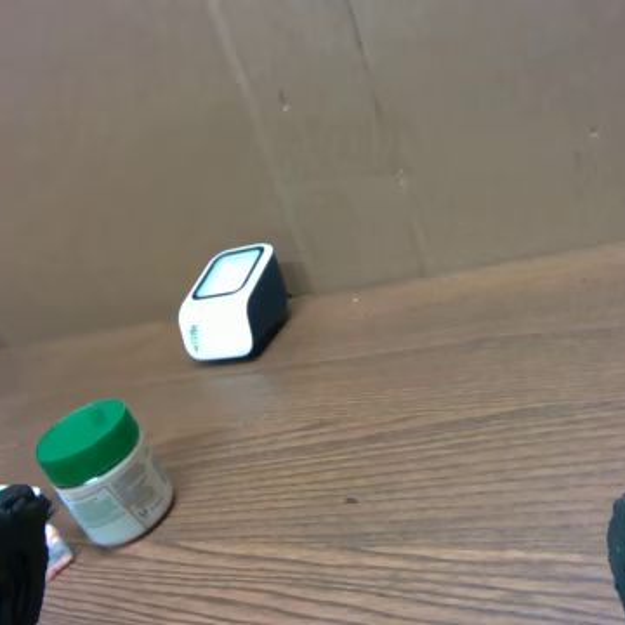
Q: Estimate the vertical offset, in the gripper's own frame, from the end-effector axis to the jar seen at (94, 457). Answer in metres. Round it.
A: 0.17 down
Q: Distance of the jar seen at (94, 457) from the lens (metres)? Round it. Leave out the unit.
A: 0.37
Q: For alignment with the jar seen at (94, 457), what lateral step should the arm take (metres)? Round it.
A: 0.16 to the left
